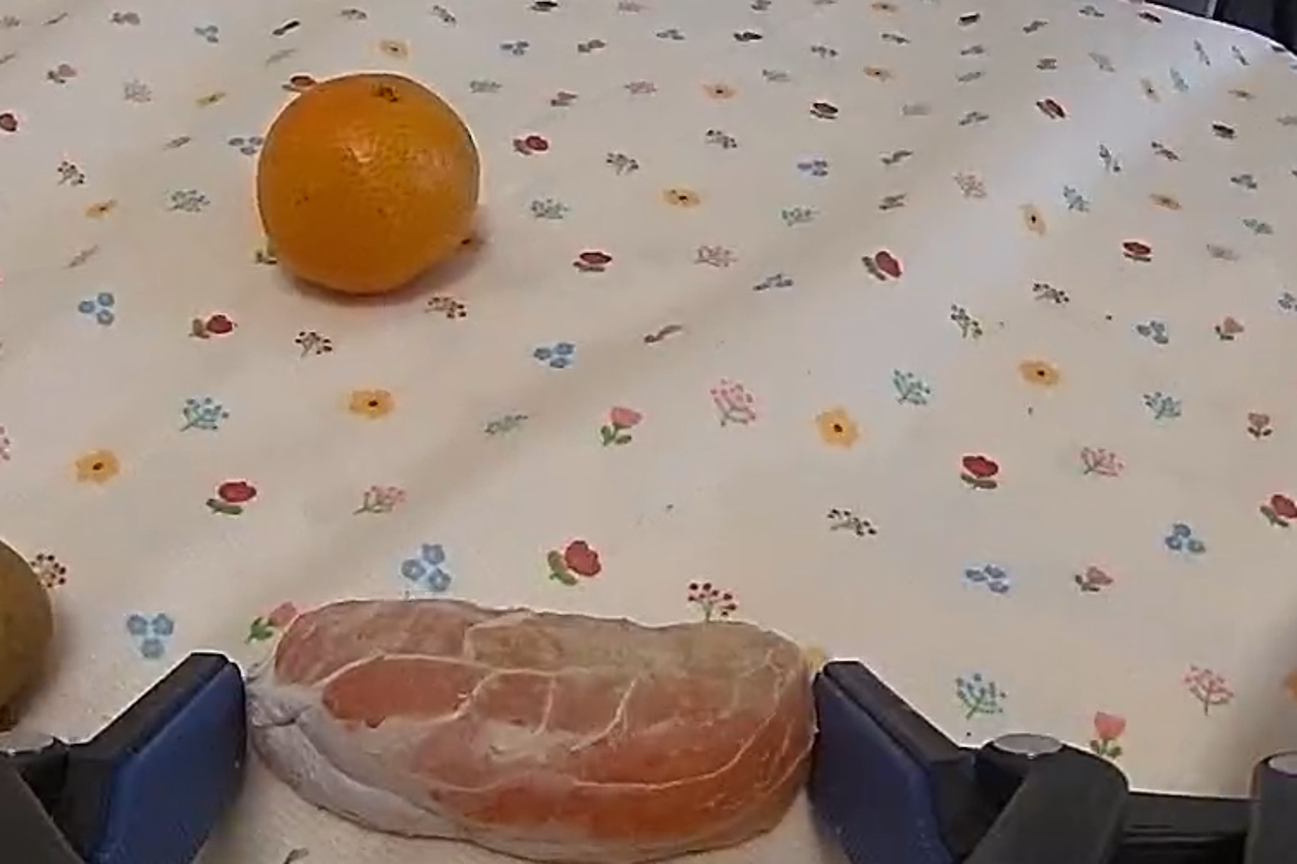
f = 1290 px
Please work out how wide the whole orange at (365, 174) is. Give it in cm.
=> 4.0 cm
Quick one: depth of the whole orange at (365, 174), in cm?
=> 22.2 cm
